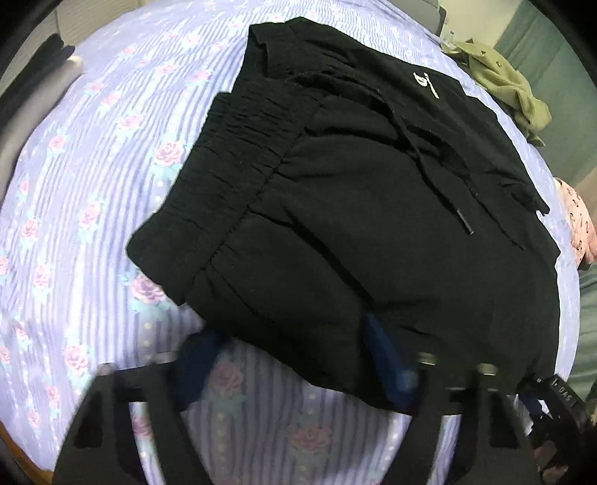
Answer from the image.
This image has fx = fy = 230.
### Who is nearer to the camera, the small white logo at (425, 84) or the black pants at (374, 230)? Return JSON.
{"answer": "black pants"}

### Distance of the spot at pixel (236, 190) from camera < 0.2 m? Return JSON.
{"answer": true}

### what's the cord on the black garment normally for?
tightening the waist

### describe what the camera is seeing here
A black garment with a drawstring is laid out on a striped floral bedsheet, with gripper fingers at the bottom edge and other fabrics around the sides.

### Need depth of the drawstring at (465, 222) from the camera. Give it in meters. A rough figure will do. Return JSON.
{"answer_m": 0.13}

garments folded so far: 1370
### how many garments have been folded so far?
1370 garments have been folded so far.

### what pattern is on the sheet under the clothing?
It has thin stripes with pink roses.

